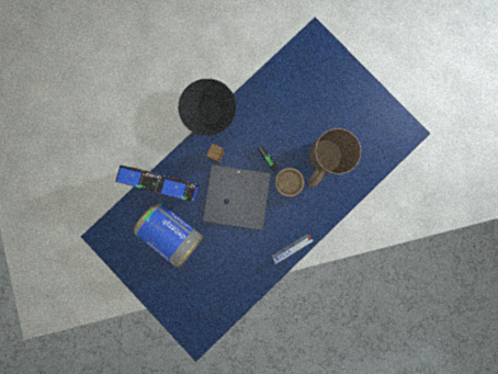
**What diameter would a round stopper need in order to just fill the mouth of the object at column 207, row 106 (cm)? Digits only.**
10.9

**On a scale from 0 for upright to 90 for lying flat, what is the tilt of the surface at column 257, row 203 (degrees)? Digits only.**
90

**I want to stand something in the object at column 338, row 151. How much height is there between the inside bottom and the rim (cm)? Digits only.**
9.1

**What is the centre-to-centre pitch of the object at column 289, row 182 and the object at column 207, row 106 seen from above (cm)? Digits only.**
21.4

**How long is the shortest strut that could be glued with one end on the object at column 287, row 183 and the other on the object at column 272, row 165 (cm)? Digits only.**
0.7

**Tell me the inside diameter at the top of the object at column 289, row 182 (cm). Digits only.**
4.9

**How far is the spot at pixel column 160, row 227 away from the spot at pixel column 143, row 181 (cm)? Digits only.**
8.8

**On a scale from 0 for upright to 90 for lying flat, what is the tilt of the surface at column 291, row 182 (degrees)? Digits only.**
89

